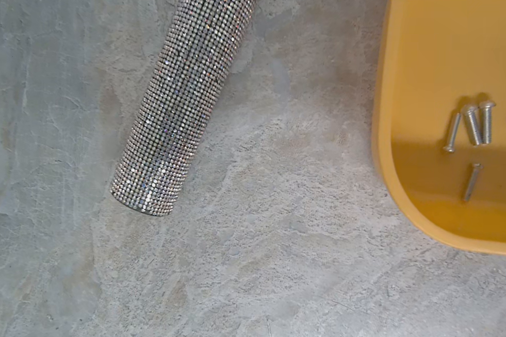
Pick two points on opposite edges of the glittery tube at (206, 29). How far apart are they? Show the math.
True size: about 3.6 cm
Edges: (174, 15), (240, 44)
Size in the image = sqrt((240 - 174)^2 + (44 - 15)^2) = 72 px
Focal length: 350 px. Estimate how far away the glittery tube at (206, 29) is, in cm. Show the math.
Depth = focal length * true size / size in the image = 350 * 3.6 / 72 = 17.5 cm
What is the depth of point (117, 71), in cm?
22.0
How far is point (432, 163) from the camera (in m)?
0.21
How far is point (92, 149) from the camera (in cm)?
22.6
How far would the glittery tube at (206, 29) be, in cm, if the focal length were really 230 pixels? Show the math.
Depth = focal length * true size / size in the image = 230 * 3.6 / 72 = 11.5 cm
